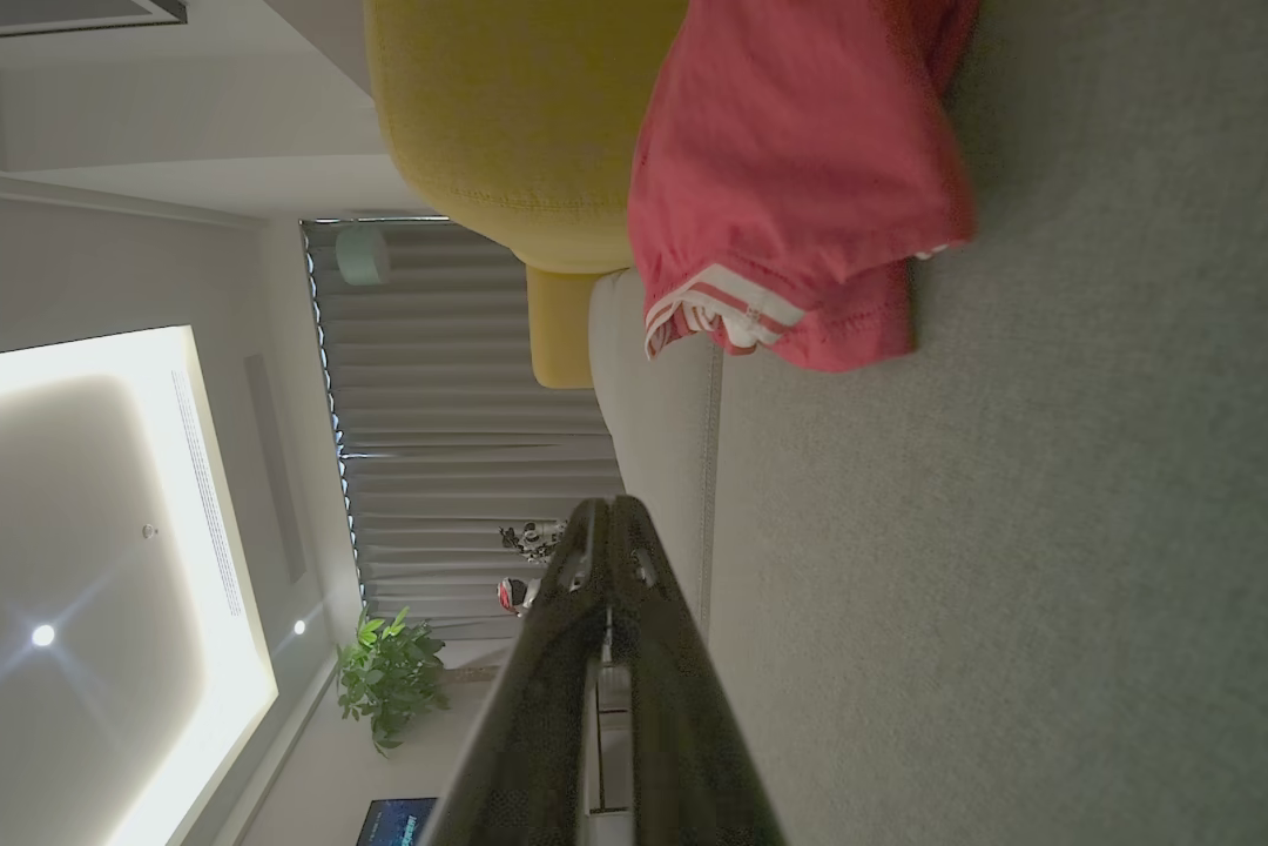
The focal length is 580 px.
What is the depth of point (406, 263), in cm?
364.5
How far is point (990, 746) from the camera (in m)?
0.162
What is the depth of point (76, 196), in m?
2.164
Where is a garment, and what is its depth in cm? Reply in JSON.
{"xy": [798, 183], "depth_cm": 16.8}
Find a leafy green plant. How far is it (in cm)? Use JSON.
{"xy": [386, 662], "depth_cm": 360.8}
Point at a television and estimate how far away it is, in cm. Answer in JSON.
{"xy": [397, 808], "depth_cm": 291.9}
